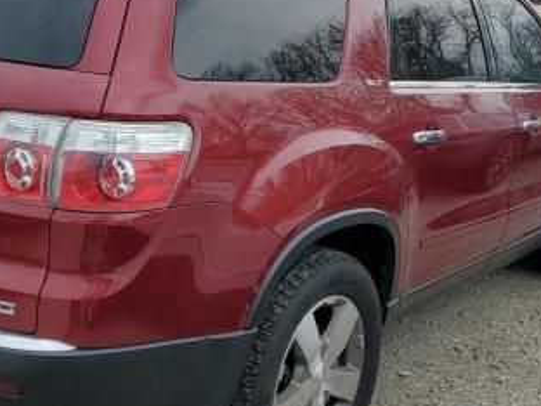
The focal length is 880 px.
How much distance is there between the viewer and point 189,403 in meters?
2.42

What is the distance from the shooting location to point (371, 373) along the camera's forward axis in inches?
124

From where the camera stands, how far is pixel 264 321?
2.61m

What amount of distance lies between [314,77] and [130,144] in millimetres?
805

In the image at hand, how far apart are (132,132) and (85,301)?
43 centimetres

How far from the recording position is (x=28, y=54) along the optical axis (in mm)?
2208

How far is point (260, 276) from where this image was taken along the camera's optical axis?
8.26 feet

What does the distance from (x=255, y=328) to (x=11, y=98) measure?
946 mm

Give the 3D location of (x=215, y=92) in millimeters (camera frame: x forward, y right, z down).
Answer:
(2372, -148, -297)

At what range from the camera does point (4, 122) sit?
215 centimetres

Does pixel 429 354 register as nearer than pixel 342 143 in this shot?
No

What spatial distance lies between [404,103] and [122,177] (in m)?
1.32

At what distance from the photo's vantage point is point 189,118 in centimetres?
228

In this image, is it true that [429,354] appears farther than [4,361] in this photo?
Yes

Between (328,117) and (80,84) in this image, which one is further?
(328,117)

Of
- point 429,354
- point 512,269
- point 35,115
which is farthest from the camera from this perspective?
point 512,269

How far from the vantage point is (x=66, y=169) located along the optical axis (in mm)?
2112

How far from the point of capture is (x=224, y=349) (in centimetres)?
245

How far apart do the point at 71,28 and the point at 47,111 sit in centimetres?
24

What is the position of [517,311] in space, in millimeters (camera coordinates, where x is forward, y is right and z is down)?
(4873, 1312, 574)

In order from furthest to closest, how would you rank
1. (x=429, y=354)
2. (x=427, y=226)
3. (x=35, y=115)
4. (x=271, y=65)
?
(x=429, y=354)
(x=427, y=226)
(x=271, y=65)
(x=35, y=115)

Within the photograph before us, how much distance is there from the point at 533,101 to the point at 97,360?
271 cm

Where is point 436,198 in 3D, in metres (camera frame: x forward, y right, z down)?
(3.41, 0.62, -0.02)
